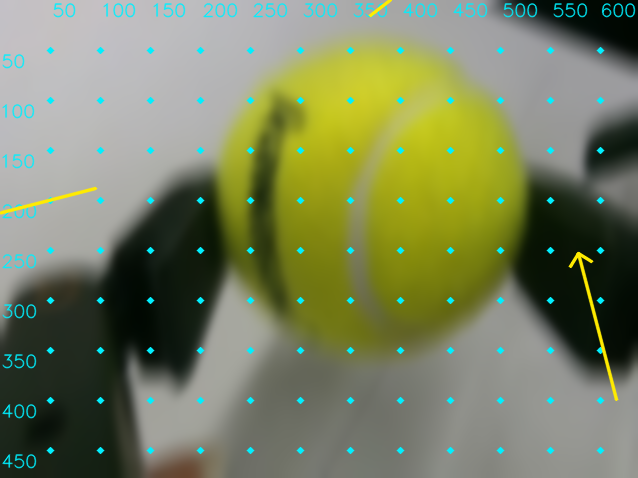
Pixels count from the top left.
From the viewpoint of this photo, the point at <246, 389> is 6 inches away.
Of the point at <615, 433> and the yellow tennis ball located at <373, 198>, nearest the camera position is the yellow tennis ball located at <373, 198>.
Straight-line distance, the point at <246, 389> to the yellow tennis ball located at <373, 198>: 4 inches.
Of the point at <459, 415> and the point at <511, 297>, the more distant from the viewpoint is the point at <511, 297>.
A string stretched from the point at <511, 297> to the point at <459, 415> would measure 2 inches.
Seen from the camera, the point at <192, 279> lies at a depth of 3 inches.
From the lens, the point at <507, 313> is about 7 inches away.
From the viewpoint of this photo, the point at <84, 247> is 7 inches away.
